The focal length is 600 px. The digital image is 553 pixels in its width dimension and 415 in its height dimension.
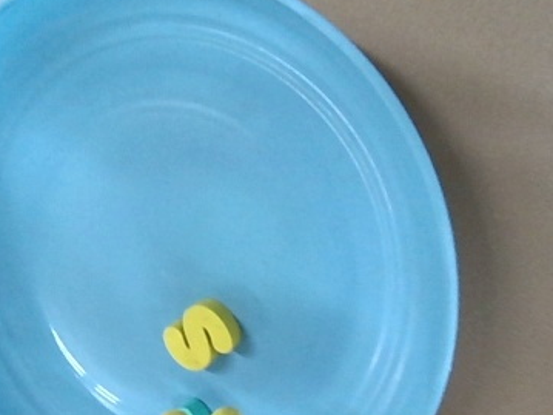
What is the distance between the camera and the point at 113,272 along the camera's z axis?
211mm

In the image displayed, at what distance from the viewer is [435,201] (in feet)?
0.52

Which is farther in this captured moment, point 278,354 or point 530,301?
point 278,354

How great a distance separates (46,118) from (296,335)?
0.11 meters

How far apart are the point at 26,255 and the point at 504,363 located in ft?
0.56

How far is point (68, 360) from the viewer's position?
223mm

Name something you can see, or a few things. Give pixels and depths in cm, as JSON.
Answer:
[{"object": "blue plate", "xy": [46, 122], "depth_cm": 20.5}]

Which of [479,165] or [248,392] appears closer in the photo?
[479,165]

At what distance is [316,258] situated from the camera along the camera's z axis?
188mm

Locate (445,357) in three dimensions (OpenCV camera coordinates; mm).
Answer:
(46, 41, 162)

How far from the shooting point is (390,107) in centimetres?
15.7

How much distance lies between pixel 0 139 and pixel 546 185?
17.7cm

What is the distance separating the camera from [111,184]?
20.6cm

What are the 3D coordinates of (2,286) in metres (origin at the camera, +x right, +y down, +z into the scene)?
(-0.107, 0.030, 0.224)

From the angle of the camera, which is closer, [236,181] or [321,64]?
[321,64]

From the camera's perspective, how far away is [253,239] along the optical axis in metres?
0.19

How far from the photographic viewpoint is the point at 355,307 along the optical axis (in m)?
0.19
